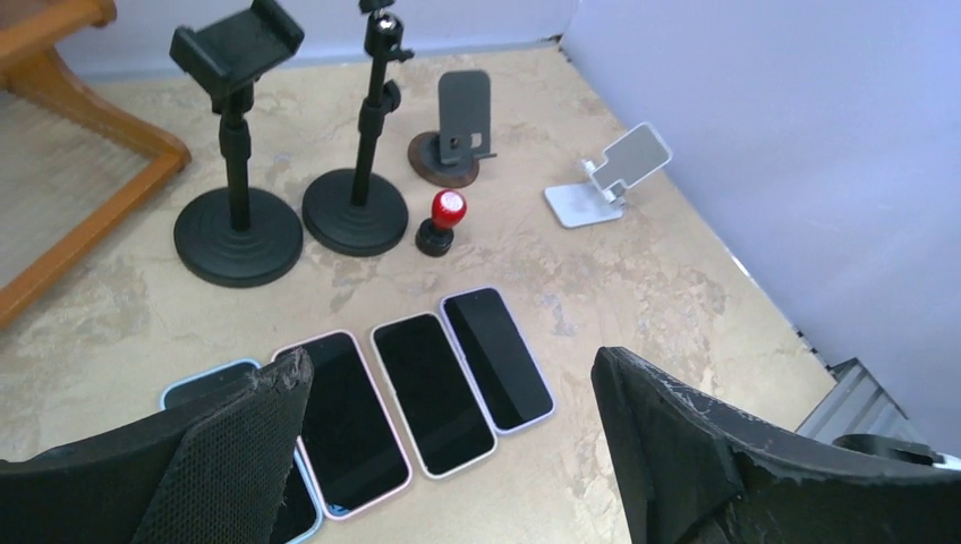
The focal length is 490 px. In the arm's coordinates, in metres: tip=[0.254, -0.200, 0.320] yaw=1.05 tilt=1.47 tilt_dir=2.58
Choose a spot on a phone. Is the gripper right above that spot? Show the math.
Phone: at (435, 396)
Spot straight below the gripper: (349, 521)
Error right in the image ≈ 0.060 m
Error up in the image ≈ 0.107 m
Image right, in the arm's axes = (cos(yaw), sin(yaw)) = (cos(1.05), sin(1.05)) = (0.498, 0.867)
Image up, in the arm's axes = (-sin(yaw), cos(yaw)) = (-0.867, 0.498)
Move = error right × image right + error up × image up = 0.060 × (0.498, 0.867) + 0.107 × (-0.867, 0.498) = (-0.063, 0.105) m
Goal = tip + move = (0.254, -0.200) + (-0.063, 0.105) = (0.191, -0.095) m
Distance to move = √((-0.063)² + 0.105²) = 0.122 m
Lined up (within 0.02 m)? 0.122 ≥ 0.02, so no
